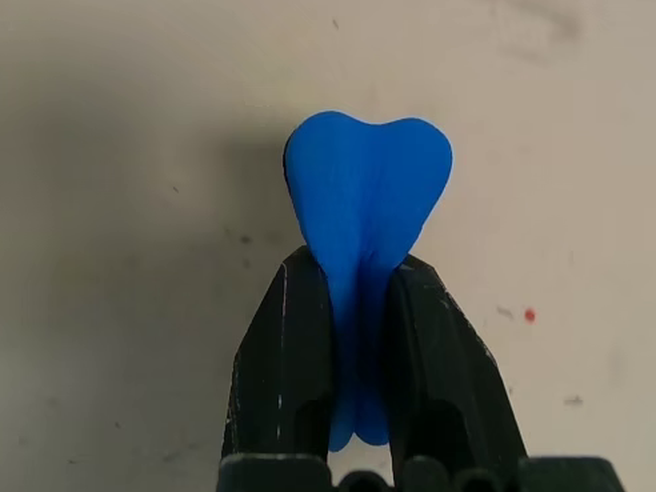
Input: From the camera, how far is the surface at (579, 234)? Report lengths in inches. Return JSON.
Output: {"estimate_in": 6}
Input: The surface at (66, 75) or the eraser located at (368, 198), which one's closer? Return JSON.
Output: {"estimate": "eraser located at (368, 198)"}
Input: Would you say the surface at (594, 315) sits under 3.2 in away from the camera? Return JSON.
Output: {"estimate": false}
